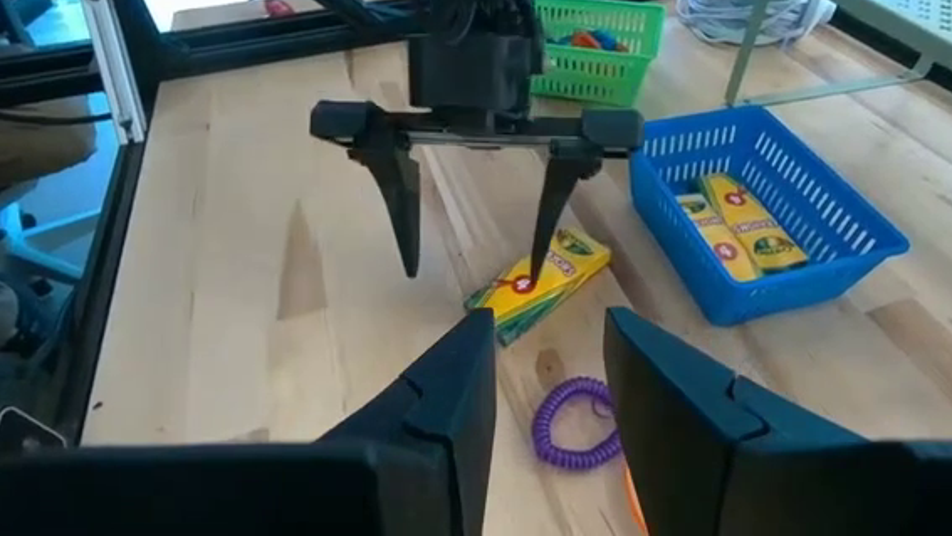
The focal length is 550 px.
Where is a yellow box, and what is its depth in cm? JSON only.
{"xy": [521, 301], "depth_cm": 32.9}
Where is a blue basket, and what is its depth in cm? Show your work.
Position in the image: (734, 141)
Opposite edges: (701, 115), (821, 301)
Apparent span = sqrt((821 - 701)^2 + (301 - 115)^2) = 221 px
True span: about 15.1 cm
Distance from the camera = focal length * true span / apparent span = 550 * 15.1 / 221 = 37.6 cm
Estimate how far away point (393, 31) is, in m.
0.603
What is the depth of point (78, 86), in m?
0.551
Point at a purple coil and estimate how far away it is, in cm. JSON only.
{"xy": [570, 459], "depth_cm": 26.7}
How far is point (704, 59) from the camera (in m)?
0.570
